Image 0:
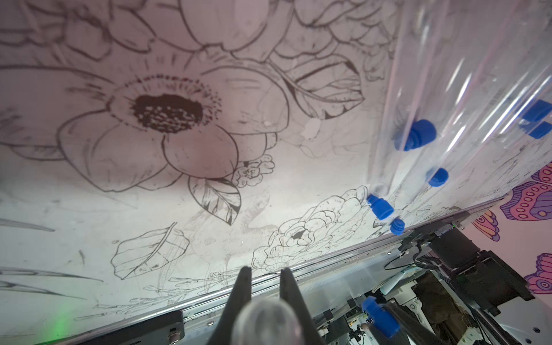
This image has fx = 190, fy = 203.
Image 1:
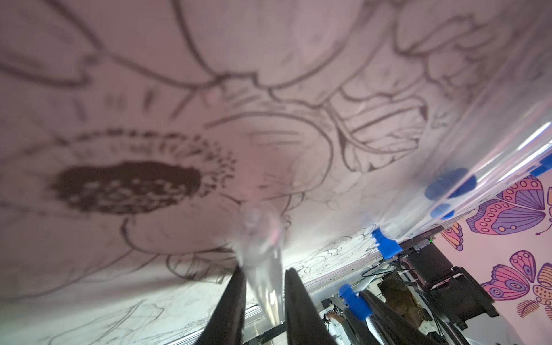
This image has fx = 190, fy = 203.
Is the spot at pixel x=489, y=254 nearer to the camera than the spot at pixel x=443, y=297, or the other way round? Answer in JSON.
{"value": "spot at pixel x=443, y=297"}
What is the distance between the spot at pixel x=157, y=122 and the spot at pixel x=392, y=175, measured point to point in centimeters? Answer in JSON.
{"value_cm": 9.3}
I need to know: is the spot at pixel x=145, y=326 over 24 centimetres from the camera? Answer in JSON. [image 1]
{"value": false}
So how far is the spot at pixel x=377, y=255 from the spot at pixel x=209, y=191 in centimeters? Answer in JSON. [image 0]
{"value_cm": 39.3}
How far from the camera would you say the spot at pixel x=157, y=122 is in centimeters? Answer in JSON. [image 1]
{"value_cm": 3.0}
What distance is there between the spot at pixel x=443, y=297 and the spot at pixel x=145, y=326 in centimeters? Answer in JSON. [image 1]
{"value_cm": 49.2}
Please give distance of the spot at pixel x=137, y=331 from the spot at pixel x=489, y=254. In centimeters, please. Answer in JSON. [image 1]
{"value_cm": 82.9}
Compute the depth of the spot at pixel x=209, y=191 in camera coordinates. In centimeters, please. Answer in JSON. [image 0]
{"value_cm": 10.3}
